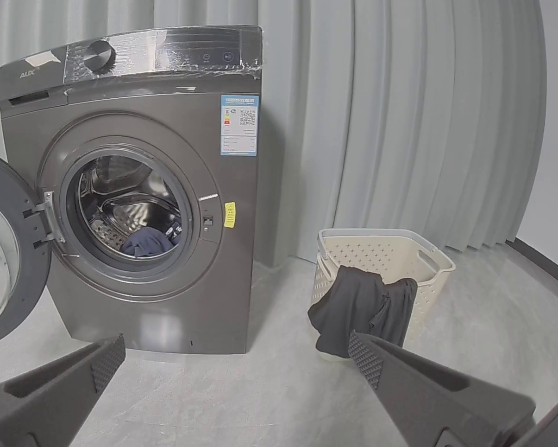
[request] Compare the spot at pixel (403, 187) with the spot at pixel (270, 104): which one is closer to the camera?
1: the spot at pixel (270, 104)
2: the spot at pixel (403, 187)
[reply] 1
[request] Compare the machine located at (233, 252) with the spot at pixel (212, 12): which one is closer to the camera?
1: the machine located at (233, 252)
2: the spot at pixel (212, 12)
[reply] 1
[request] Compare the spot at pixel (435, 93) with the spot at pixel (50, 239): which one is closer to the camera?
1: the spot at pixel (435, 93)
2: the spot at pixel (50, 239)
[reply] 2
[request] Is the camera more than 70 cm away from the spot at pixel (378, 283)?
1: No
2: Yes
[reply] 1
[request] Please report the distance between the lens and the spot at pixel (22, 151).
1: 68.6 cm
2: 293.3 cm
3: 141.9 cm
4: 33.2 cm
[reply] 4
